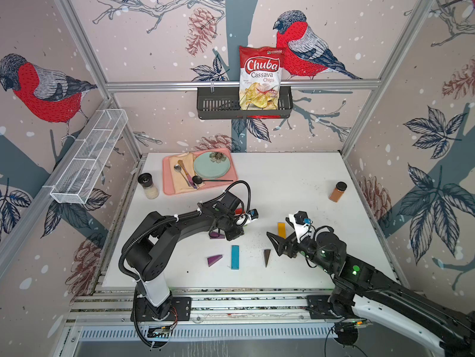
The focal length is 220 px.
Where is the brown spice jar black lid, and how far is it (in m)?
(335, 196), 0.991 m
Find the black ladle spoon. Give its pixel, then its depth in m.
(196, 180), 1.088 m
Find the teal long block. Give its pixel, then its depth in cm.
(234, 249), 87.7 cm
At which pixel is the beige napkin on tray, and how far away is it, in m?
(180, 186), 1.078 m
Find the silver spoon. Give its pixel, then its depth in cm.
(177, 167), 114.5 cm
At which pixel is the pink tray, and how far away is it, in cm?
(191, 170), 113.8 cm
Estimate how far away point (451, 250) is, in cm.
67.9
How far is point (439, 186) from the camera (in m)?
0.711
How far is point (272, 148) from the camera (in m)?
1.254
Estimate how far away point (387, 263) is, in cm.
84.9
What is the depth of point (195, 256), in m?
0.863
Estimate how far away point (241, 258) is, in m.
0.862
